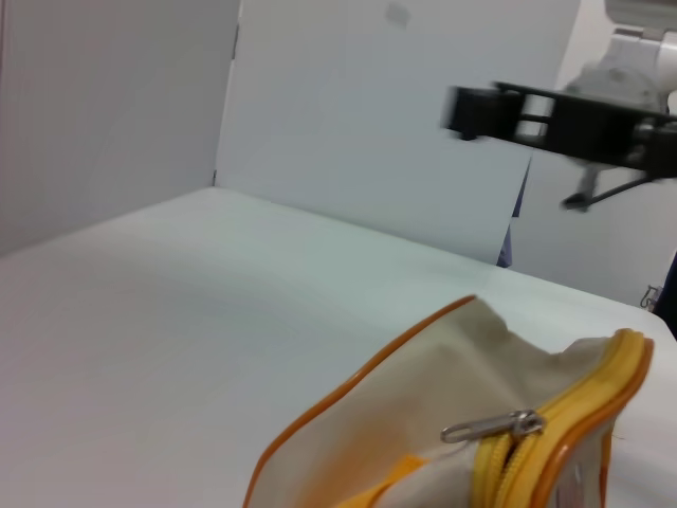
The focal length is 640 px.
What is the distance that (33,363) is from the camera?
1.298ft

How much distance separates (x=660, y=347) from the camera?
64.9cm

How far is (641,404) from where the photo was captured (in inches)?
20.24

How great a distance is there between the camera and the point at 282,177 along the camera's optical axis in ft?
2.80

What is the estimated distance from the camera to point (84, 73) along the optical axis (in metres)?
0.56

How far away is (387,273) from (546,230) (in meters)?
1.30

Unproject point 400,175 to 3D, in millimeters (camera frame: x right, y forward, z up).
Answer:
(87, 814, 103)

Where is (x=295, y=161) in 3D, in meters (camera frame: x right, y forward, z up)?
(-0.047, 0.843, 0.125)

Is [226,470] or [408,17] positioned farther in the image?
[408,17]

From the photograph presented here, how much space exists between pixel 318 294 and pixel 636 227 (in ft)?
5.05

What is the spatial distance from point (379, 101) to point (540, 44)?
194 millimetres

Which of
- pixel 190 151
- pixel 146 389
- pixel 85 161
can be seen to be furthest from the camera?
pixel 190 151

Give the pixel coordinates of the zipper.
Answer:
(550,433)

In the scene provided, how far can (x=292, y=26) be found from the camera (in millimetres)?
803

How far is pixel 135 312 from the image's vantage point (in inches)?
19.08

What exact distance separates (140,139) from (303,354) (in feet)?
1.08

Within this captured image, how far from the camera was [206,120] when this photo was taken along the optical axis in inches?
31.86
